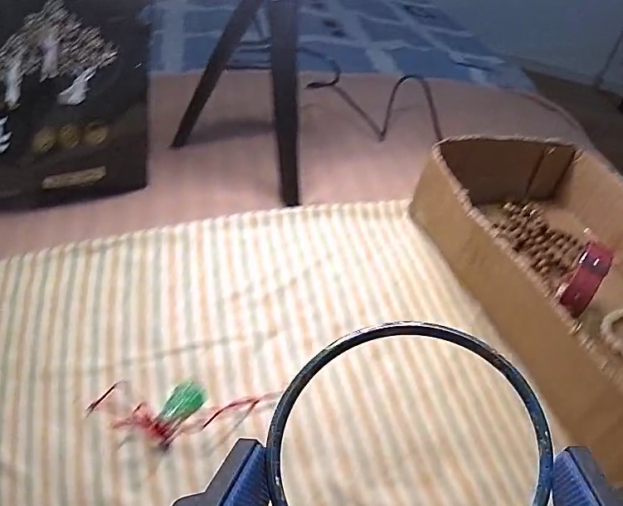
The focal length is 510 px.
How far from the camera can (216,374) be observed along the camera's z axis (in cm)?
26.4

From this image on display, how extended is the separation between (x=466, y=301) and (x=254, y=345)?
5.68 inches

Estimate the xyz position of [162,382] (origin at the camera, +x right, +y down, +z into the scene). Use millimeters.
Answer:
(-80, 65, 256)

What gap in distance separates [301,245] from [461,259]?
10.8 centimetres

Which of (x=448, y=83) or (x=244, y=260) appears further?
(x=448, y=83)

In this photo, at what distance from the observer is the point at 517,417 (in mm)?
263

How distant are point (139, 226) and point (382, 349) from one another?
189 mm

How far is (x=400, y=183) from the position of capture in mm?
430

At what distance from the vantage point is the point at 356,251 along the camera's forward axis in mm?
351

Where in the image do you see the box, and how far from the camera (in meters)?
(489, 261), 0.293 meters

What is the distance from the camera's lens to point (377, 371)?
0.913ft

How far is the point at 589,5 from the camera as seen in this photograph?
166.8cm

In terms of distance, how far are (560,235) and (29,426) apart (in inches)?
15.79

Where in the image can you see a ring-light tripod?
[285,73]

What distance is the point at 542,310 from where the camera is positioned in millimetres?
255

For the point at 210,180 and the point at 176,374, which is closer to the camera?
the point at 176,374

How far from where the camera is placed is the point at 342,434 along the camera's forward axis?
0.246 m

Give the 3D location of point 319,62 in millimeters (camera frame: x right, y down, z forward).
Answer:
(3, -252, 646)

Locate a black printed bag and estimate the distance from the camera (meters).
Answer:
[8,128], 0.314 meters

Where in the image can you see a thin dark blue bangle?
(531, 411)

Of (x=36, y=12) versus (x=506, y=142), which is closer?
(x=36, y=12)
